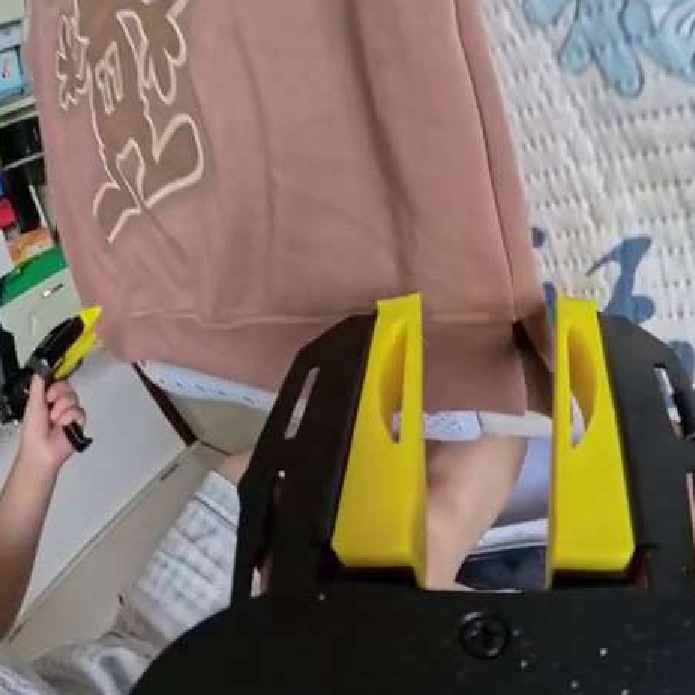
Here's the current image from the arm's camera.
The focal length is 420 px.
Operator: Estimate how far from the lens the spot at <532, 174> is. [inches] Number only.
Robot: 7.1
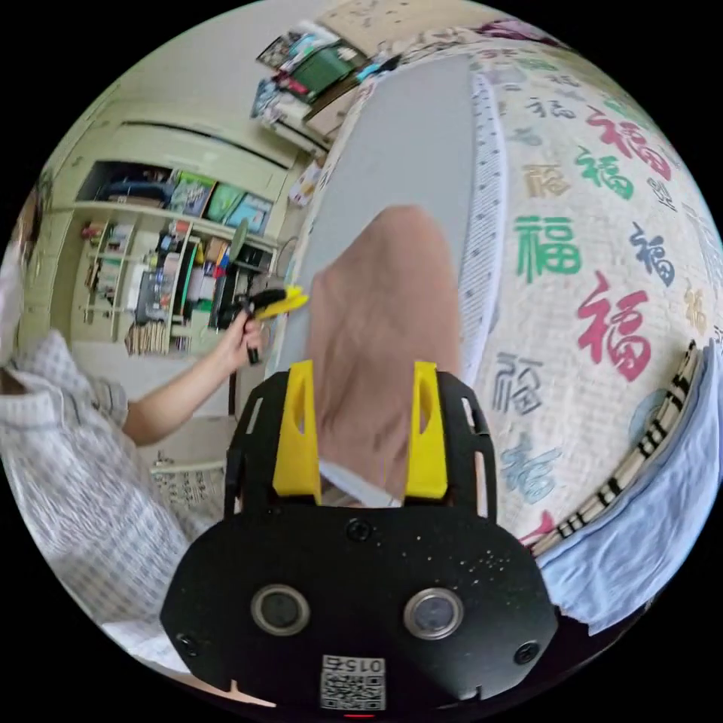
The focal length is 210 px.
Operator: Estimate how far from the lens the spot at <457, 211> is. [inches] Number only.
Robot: 12.5
